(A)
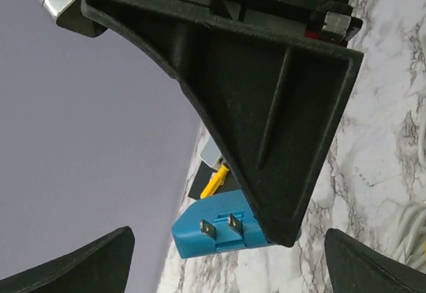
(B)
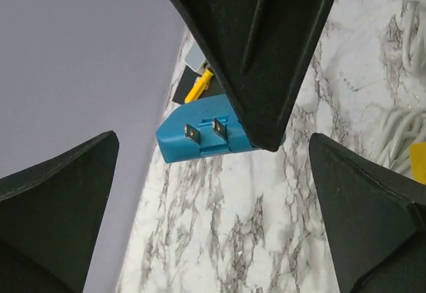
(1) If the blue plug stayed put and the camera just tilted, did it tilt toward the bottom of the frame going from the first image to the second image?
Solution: yes
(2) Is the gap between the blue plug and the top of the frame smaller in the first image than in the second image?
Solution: no
